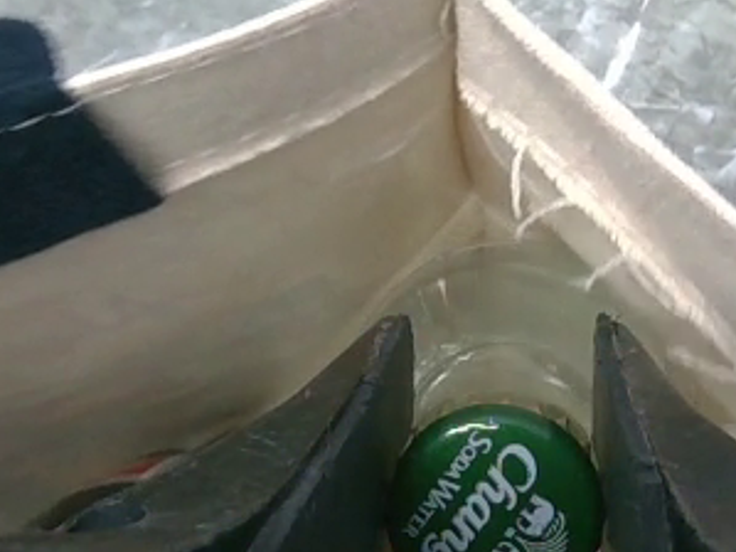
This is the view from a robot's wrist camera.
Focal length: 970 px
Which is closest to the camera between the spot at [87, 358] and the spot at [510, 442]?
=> The spot at [510, 442].
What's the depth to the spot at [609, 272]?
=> 5.8 in.
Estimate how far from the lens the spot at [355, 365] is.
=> 4.8 in.
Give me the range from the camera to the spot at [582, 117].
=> 4.8 in.
